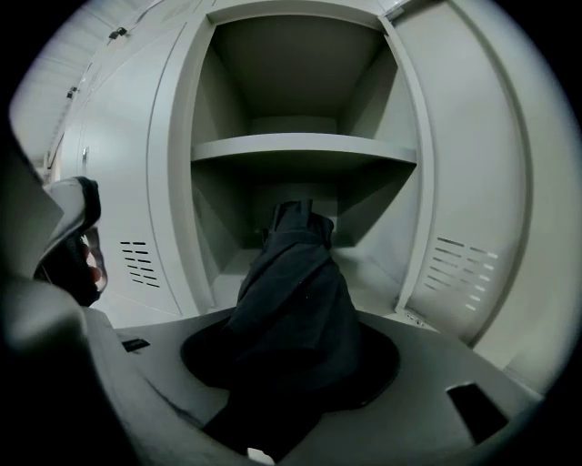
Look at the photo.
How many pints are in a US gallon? Eight pints
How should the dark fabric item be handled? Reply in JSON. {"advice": "Grip a bunched fold of the cloth firmly, lift it slowly, and keep loose fabric from snagging on the metal edges."}
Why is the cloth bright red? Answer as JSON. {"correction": "The cloth is not bright red; it is black or very dark."}
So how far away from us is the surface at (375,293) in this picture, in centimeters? 17.3
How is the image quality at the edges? The edges are curved by wide-angle distortion and fade into dark corners.
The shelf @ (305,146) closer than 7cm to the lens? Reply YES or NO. NO.
